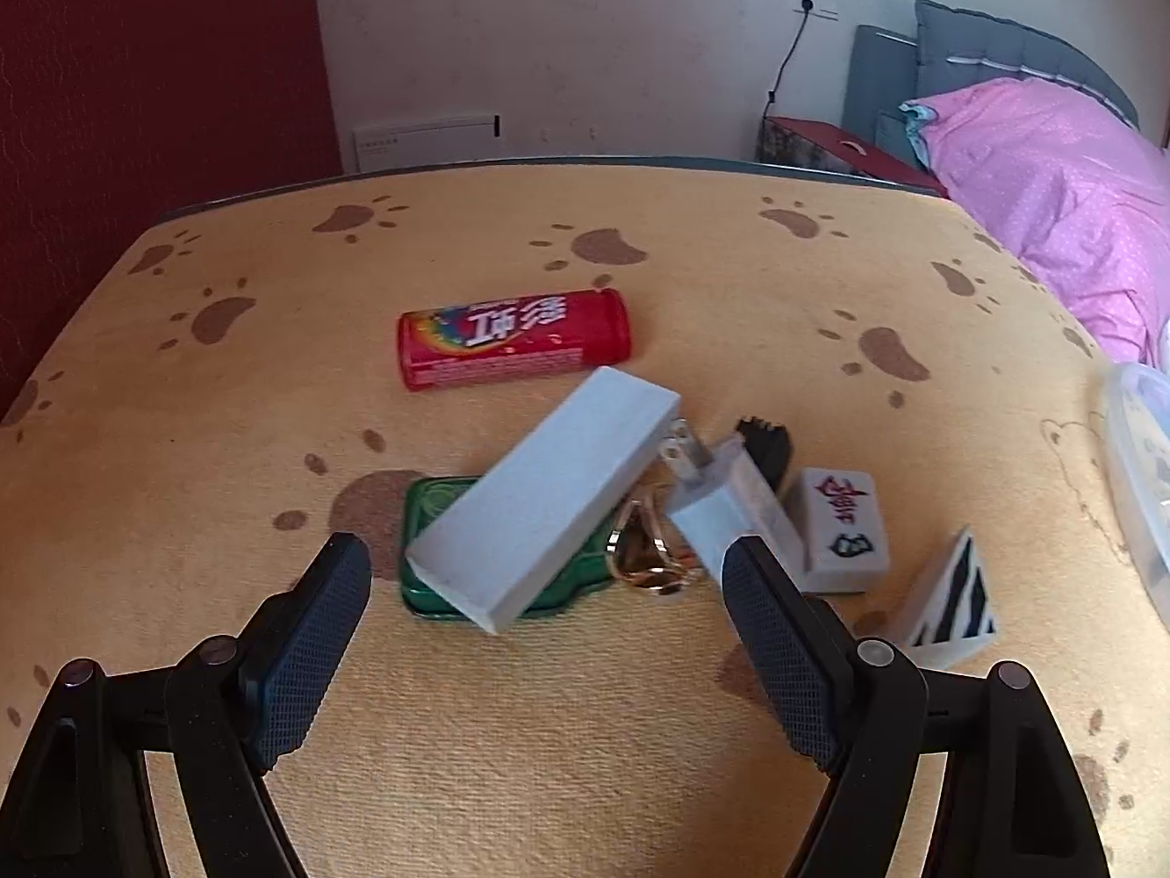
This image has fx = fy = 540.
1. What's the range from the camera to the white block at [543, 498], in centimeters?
In camera coordinates, the white block at [543, 498] has a depth of 14.0 centimeters.
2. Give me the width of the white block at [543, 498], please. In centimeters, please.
A gripper closing on the white block at [543, 498] needs an opening of about 3.2 centimeters.
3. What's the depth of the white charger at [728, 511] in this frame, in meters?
The white charger at [728, 511] sits 0.130 meters from the camera.
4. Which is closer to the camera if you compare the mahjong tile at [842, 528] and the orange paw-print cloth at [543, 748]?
For the mahjong tile at [842, 528] versus the orange paw-print cloth at [543, 748], closer to the camera is the orange paw-print cloth.
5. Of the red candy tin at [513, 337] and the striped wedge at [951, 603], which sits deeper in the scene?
Out of the red candy tin at [513, 337] and the striped wedge at [951, 603], the one further from the camera is the red candy tin.
